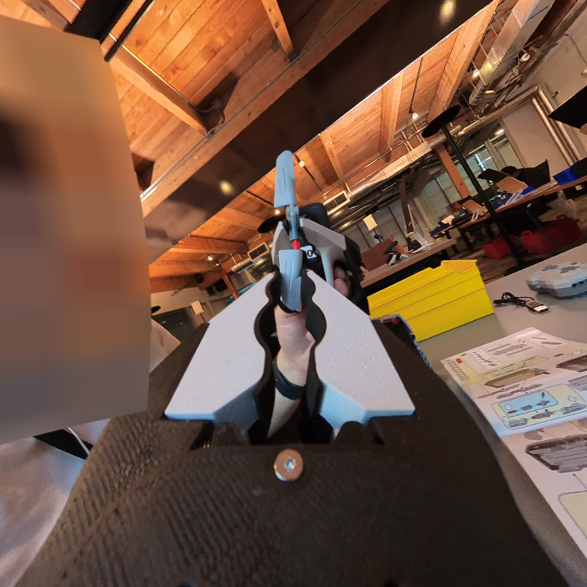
Operator: Relative to the camera, is pixel column 373, row 16 nearer than pixel column 267, row 4? (yes/no)
Robot: No
Operator: Relative to the camera, is pixel column 482, row 332 nearer than pixel column 328, row 413? (yes/no)
Robot: No
Operator: Relative to the camera, is pixel column 199, row 186 nearer than pixel column 328, row 22? (yes/no)
Robot: No
Operator: Can you tell how far pixel column 239, row 134 is from the camera (meters)? A rough figure will do.
Robot: 3.0
Operator: How far apart are pixel column 199, row 186 and pixel column 373, row 16 in real space, point to point (meters)? A rough figure will do.
Robot: 2.5
Operator: What's the straight distance from pixel column 482, row 332 over to pixel column 267, row 4 (meters)? A rough figure will do.
Robot: 3.0
